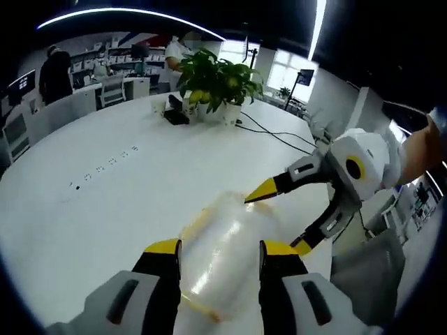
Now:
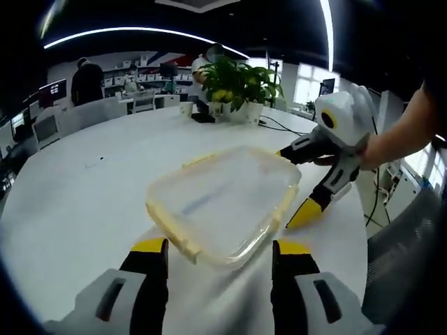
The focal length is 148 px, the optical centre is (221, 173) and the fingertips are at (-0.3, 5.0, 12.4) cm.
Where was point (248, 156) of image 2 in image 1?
[235, 203]
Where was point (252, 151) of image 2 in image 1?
[239, 197]
